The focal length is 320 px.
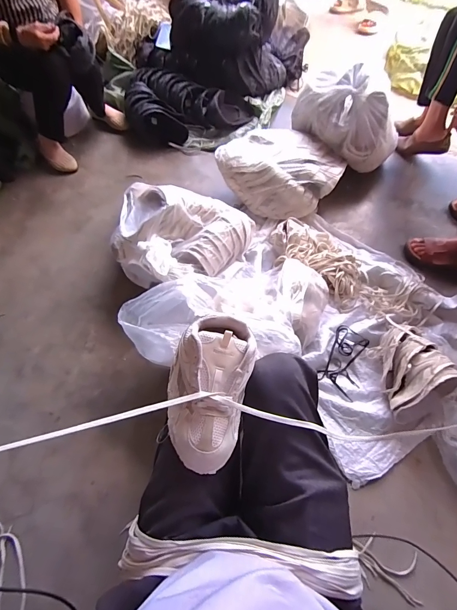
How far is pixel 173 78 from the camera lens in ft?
5.104

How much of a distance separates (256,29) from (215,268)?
1.107 m

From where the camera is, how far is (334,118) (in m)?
1.209

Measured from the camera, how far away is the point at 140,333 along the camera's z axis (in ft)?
2.926

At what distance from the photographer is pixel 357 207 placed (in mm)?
1395

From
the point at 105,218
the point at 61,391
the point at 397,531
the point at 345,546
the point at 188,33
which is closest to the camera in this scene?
the point at 345,546

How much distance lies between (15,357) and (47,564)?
62.8 centimetres

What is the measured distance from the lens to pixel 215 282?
0.943m

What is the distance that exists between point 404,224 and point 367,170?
27.7cm

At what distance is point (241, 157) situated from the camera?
1.236 metres

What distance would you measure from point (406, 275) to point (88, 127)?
162.8cm

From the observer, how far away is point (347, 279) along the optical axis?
3.665ft

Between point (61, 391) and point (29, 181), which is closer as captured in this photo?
point (61, 391)

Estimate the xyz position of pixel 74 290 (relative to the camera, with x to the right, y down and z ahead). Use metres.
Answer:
(-0.572, -0.046, 1.217)

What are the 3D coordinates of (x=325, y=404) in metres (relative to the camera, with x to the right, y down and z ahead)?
(0.297, 0.306, 0.960)

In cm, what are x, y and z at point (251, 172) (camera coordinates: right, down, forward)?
(8.5, -47.8, 122.0)

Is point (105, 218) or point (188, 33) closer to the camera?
point (105, 218)

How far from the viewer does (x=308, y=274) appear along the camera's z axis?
104.9 centimetres

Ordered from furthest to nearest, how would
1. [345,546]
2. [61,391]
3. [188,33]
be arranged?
1. [188,33]
2. [61,391]
3. [345,546]

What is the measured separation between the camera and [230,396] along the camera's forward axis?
44.5 cm

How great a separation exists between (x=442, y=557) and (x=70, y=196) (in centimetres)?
172.4

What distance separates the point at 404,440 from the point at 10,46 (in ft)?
5.967

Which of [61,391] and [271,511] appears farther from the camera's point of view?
[61,391]
